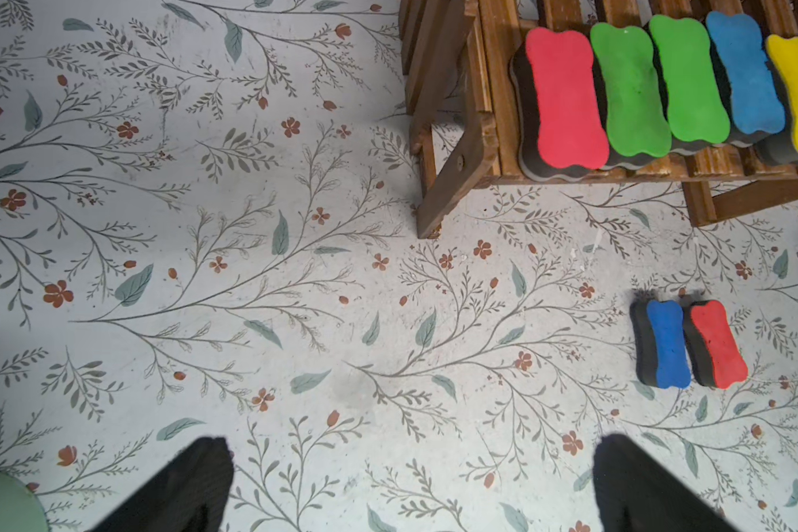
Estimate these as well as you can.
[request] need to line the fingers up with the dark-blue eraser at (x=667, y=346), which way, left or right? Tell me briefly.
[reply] Right, no doubt.
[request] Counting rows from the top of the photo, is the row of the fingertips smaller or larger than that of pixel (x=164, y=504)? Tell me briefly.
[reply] The row number is smaller for the fingertips.
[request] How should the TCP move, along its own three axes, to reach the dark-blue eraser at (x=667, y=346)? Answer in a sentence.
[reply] Move 0.224 m right, 0.142 m down and 0.194 m forward.
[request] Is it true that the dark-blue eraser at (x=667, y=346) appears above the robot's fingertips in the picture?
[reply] Yes.
